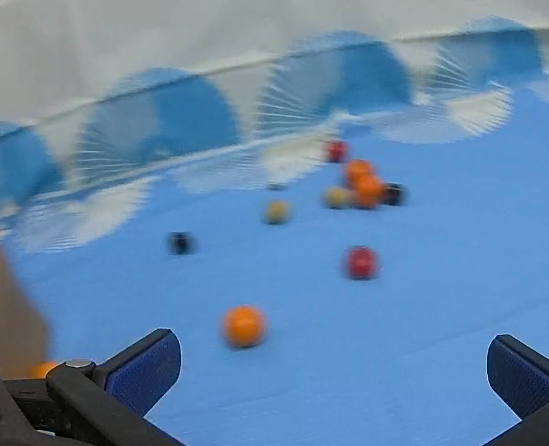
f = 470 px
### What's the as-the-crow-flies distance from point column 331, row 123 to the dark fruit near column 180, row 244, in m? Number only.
0.335

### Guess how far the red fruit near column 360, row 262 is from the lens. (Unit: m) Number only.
0.487

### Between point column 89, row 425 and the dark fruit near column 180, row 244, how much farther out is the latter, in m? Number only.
0.515

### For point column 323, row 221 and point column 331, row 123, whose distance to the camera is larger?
point column 331, row 123

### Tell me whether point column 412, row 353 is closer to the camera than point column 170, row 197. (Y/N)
Y

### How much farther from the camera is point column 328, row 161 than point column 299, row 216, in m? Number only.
0.094

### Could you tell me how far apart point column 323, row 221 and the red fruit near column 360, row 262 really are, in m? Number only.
0.113

